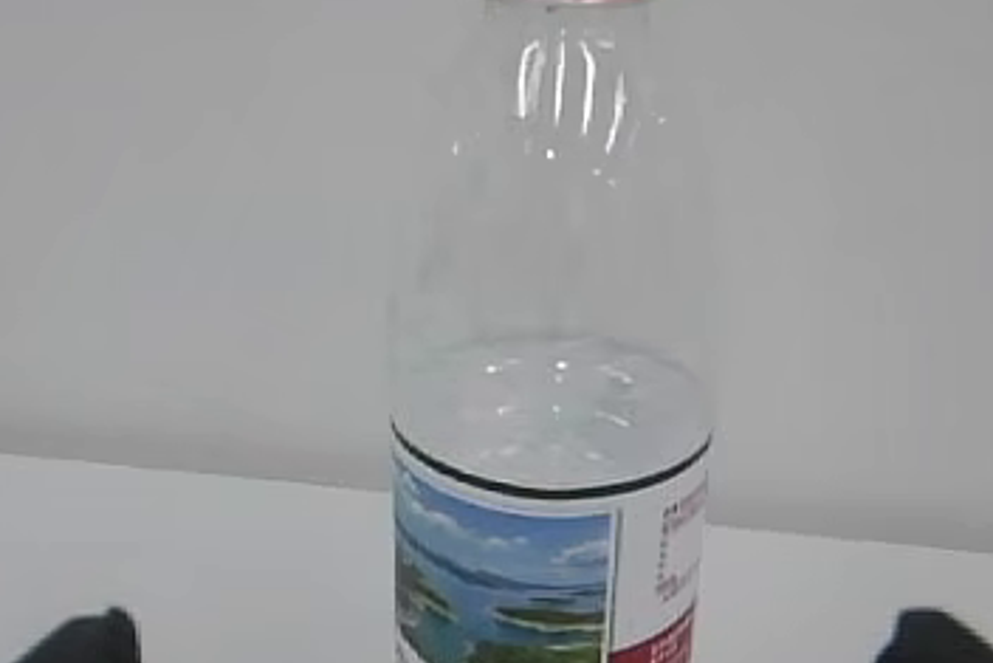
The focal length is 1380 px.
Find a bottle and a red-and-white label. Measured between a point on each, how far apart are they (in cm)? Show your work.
Bottle: at (548, 399), depth ≈ 24.1 cm
Red-and-white label: at (543, 607), depth ≈ 25.3 cm
Difference across the image ≈ 3.8 cm
Depth difference = 25.3 − 24.1 = 1.2 cm
Straight-line distance = √(difference across the image² + depth difference²) = √(3.8² + 1.2²) = 4.0 cm
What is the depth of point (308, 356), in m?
0.487
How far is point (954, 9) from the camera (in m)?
0.402
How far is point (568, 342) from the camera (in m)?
0.240
